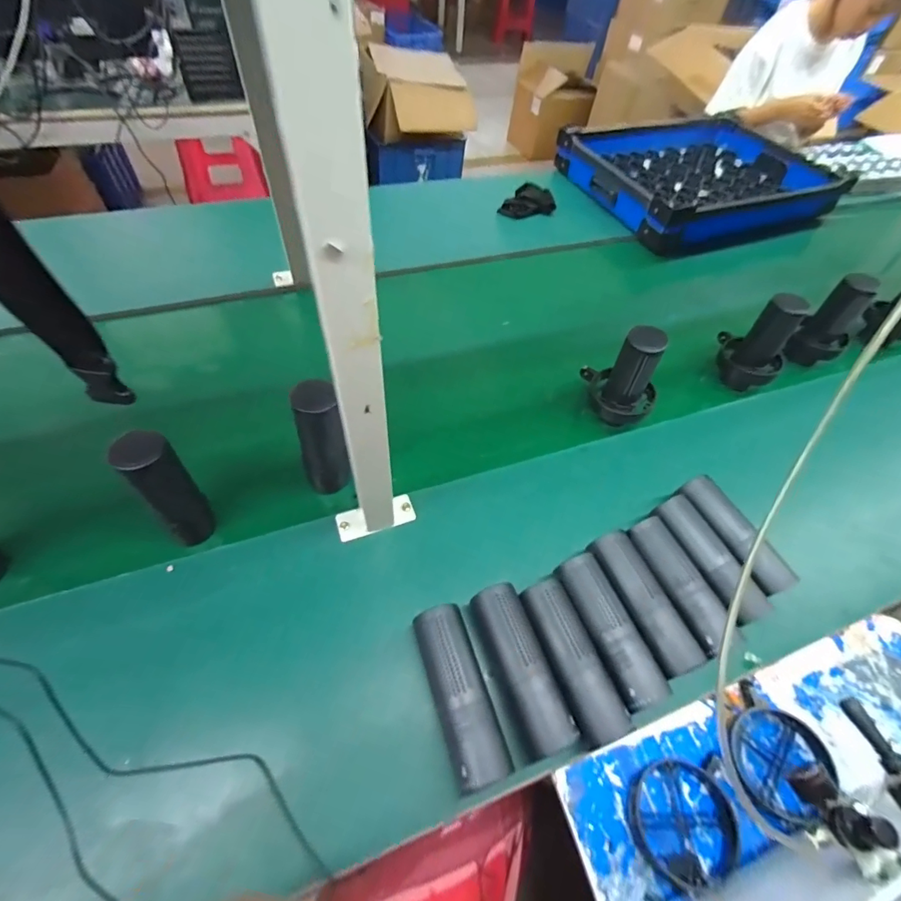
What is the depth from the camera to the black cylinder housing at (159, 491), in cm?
50.1
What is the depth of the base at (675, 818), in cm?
44.0
